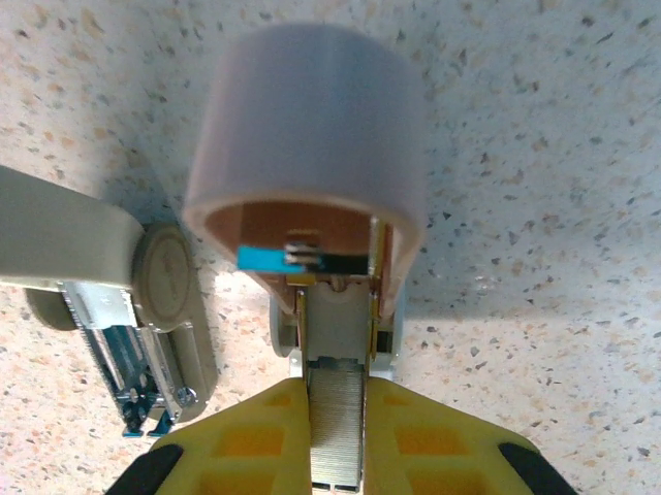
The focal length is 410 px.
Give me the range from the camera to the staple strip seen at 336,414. 3.6 in.
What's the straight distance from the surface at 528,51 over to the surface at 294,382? 3.3 in.
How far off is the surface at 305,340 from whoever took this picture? 3.5 in.
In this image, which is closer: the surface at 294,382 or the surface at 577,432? The surface at 294,382.
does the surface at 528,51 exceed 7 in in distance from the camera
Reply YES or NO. NO.
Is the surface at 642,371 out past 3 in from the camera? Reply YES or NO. YES.
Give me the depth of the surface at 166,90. 3.6 in.
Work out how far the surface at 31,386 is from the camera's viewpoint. 5.2 in.
